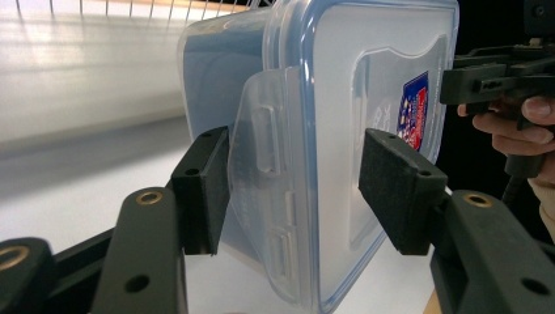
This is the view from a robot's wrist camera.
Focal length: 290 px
Q1. Can you tell how far pixel (194, 115) is from the camera (centimetres)? Number only.
A1. 14

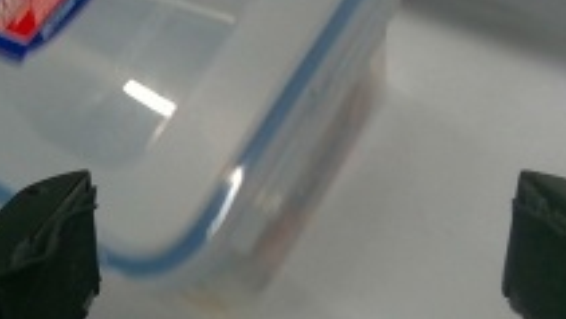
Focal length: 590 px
Q2. Can you tell how far pixel (443, 229) is from the camera (centimetres)? Number only.
A2. 19

